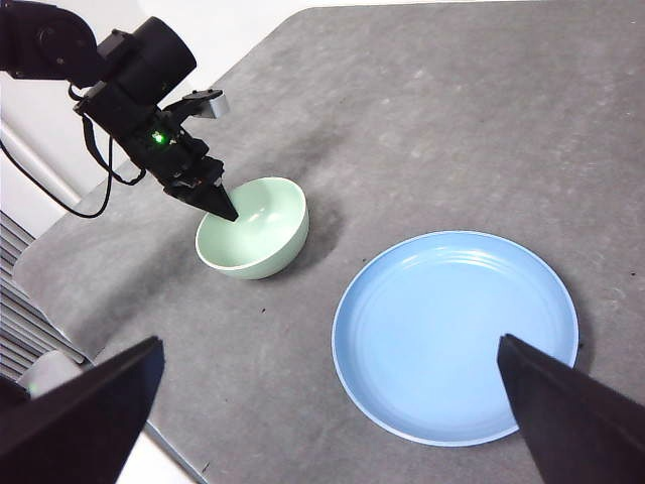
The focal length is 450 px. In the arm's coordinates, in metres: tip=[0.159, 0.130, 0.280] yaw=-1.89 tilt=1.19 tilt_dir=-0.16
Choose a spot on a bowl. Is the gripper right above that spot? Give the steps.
Bowl: pixel (264, 237)
Going straight down, the gripper lands: below the image
Gap right in the image ≈ -0.181 m
Gap up in the image ≈ 0.335 m
Image right, in the arm's axes = (cos(yaw), sin(yaw)) = (cos(-1.89), sin(-1.89)) = (-0.314, -0.949)
Image up, in the arm's axes = (-sin(yaw), cos(yaw)) = (0.949, -0.314)
Move = gap right × image right + gap up × image up = -0.181 × (-0.314, -0.949) + 0.335 × (0.949, -0.314) = (0.375, 0.067) m
New position = tip + move = (0.159, 0.130) + (0.375, 0.067) = (0.534, 0.197) m
Length of the move = √(0.375² + 0.067²) = 0.381 m
Lined up (within 0.02 m)? 0.381 ≥ 0.02, so no
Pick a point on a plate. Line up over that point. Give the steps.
Plate: pixel (456, 338)
Going straight down, the gripper lands: below the image
Gap right in the image ≈ 0.017 m
Gap up in the image ≈ 0.154 m
Image right, in the arm's axes = (cos(yaw), sin(yaw)) = (cos(-1.89), sin(-1.89)) = (-0.314, -0.949)
Image up, in the arm's axes = (-sin(yaw), cos(yaw)) = (0.949, -0.314)
Move = gap right × image right + gap up × image up = 0.017 × (-0.314, -0.949) + 0.154 × (0.949, -0.314) = (0.141, -0.064) m
New position = tip + move = (0.159, 0.130) + (0.141, -0.064) = (0.300, 0.066) m
Length of the move = √(0.141² + (-0.064)²) = 0.155 m
Already lined up (within 0.02 m)? 0.155 ≥ 0.02, so no
